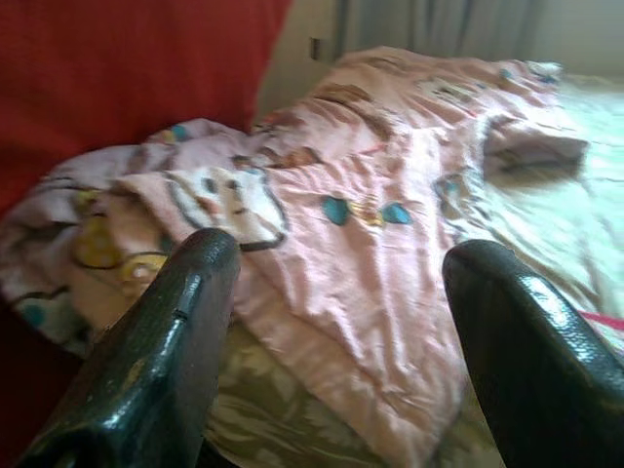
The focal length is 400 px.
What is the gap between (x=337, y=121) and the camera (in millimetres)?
904

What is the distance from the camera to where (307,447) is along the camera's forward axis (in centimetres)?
47.4

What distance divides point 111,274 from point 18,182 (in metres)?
0.20

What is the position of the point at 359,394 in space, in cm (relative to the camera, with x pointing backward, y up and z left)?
(-41.0, -16.7, -4.7)

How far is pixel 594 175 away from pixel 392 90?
553 millimetres

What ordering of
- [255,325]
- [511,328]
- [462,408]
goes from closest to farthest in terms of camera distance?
[511,328], [462,408], [255,325]

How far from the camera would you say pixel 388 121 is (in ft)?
2.85

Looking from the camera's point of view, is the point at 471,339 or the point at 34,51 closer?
the point at 471,339

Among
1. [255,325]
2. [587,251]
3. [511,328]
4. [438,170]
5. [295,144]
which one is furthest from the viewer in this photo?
[295,144]

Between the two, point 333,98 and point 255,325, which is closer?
point 255,325

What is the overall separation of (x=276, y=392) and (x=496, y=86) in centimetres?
115.5

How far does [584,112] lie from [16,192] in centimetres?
132.1

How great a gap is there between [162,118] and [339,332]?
1.616ft

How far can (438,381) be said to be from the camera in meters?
0.40

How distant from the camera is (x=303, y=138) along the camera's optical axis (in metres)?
0.81

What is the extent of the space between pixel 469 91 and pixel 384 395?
1.01 meters

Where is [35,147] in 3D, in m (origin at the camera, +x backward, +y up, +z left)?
(-0.490, 0.110, 0.351)

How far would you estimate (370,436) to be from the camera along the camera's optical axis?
39.5cm

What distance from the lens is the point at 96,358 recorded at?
2.37 inches

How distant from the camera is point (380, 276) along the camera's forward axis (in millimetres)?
493

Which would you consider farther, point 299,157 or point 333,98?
point 333,98

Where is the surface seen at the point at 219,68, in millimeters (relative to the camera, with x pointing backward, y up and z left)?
(-734, 313, 177)

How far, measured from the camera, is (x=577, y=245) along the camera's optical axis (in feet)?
2.00
